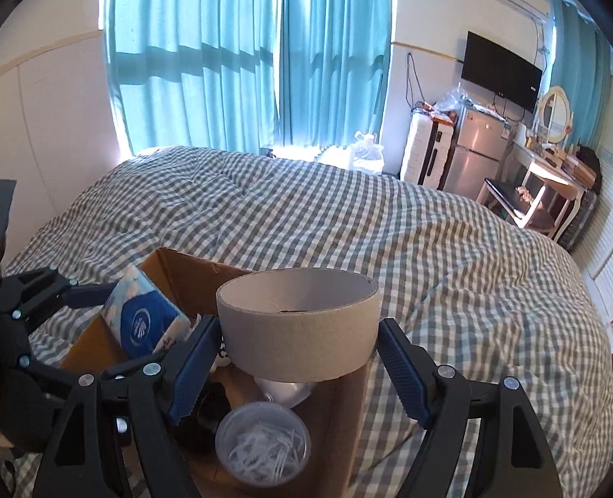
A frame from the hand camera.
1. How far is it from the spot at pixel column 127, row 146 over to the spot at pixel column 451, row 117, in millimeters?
1943 mm
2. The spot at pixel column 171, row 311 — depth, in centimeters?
14.2 cm
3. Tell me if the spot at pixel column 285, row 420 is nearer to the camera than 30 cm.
yes
